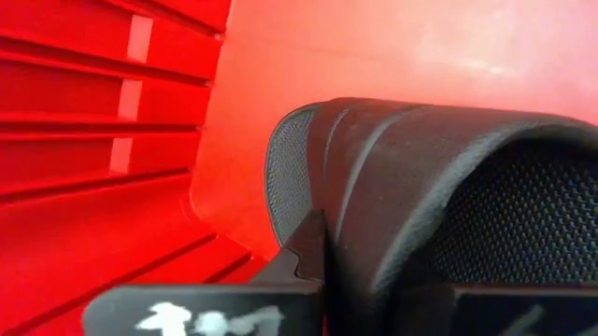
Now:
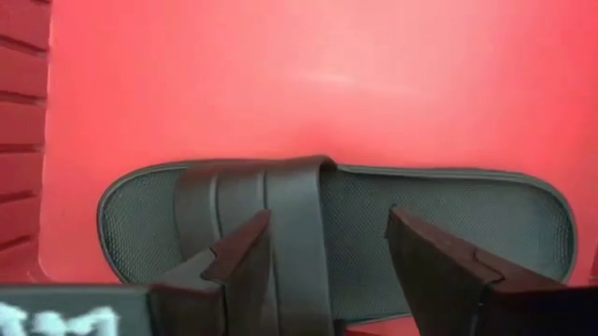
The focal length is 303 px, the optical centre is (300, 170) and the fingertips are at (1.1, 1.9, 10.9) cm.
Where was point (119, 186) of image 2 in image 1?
[283, 123]
